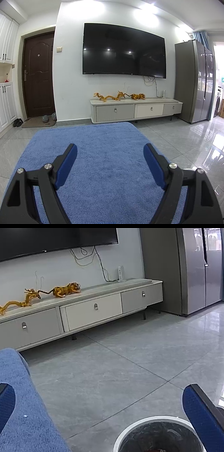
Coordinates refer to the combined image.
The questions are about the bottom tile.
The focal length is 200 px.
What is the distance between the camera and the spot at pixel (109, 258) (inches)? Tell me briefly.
Looking through the camera, the spot at pixel (109, 258) is about 77.3 inches away.
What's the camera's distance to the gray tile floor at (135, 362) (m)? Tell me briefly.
The gray tile floor at (135, 362) is at a depth of 1.349 meters.
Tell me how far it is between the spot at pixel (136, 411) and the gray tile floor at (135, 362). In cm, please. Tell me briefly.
From the spot at pixel (136, 411) to the gray tile floor at (135, 362) it is 46.6 centimeters.
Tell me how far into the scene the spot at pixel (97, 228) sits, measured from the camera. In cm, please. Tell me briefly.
The depth of the spot at pixel (97, 228) is 170.6 centimeters.
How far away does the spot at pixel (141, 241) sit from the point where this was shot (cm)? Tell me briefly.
The estimated depth of the spot at pixel (141, 241) from the camera is 211.4 centimeters.
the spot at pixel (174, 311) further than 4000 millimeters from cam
no
